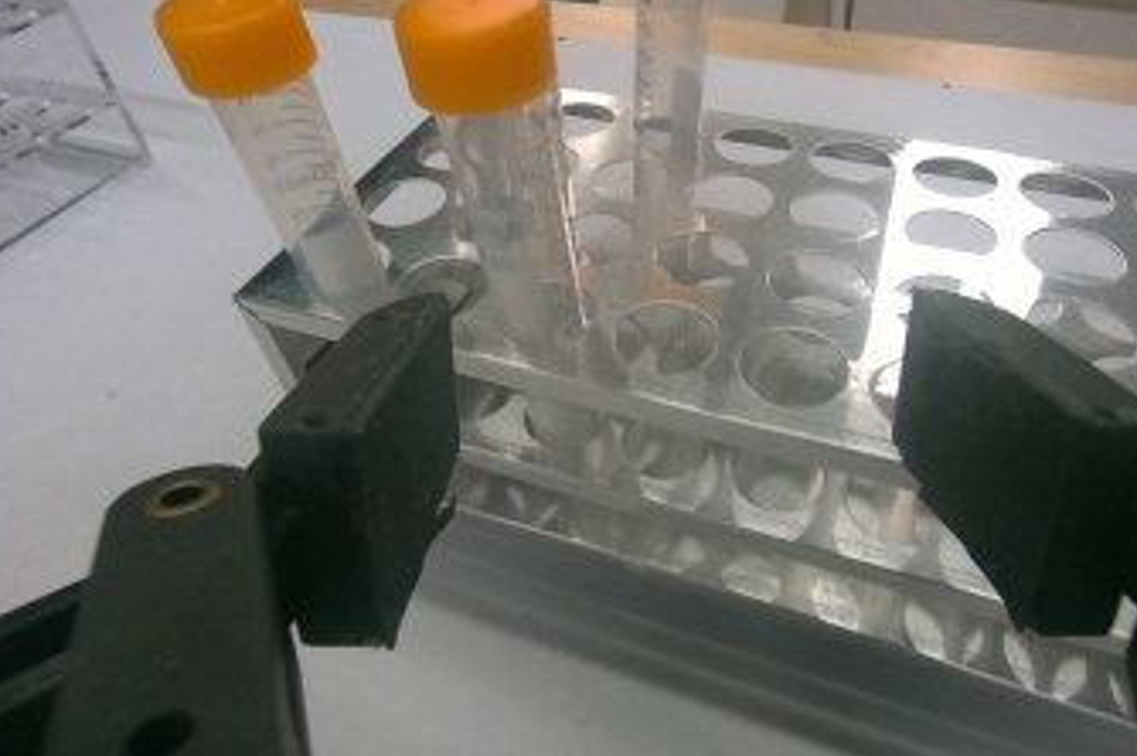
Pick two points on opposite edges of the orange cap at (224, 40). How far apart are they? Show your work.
True size ≈ 2.0 cm
Edge pixels: (178, 64), (297, 5)
Size in pixels = √((297 − 178)² + (64 − 5)²) = 133 px
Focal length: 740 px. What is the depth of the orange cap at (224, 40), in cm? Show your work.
Depth = focal length × true size ÷ size in pixels = 740 × 2.0 ÷ 133 = 11.1 cm
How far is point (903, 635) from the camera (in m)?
0.145
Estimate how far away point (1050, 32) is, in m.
1.430
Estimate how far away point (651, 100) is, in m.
0.176
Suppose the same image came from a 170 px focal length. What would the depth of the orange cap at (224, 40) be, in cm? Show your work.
Depth = focal length × true size ÷ size in pixels = 170 × 2.0 ÷ 133 = 2.6 cm
